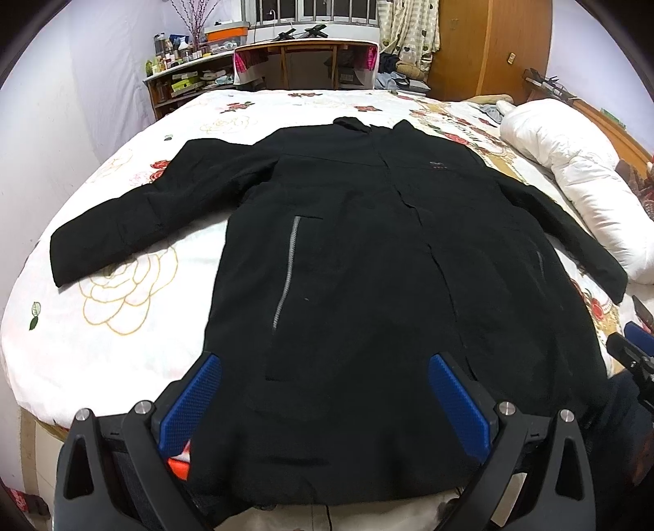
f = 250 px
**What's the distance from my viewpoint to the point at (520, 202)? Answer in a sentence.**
From where the picture was taken, the point at (520, 202) is about 34.1 centimeters away.

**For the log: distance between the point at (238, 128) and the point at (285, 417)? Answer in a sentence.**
As the crow flies, the point at (238, 128) to the point at (285, 417) is 69.8 centimeters.

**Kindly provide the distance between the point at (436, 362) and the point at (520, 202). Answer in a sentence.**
The Euclidean distance from the point at (436, 362) to the point at (520, 202) measures 43.3 centimeters.

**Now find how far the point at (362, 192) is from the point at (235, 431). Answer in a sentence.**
Between the point at (235, 431) and the point at (362, 192), the distance is 30.5 centimeters.

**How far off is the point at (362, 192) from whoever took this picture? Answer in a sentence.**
Looking through the camera, the point at (362, 192) is about 31.9 centimeters away.

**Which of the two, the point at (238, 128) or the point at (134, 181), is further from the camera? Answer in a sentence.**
For the point at (238, 128) versus the point at (134, 181), the deeper object is the point at (238, 128).

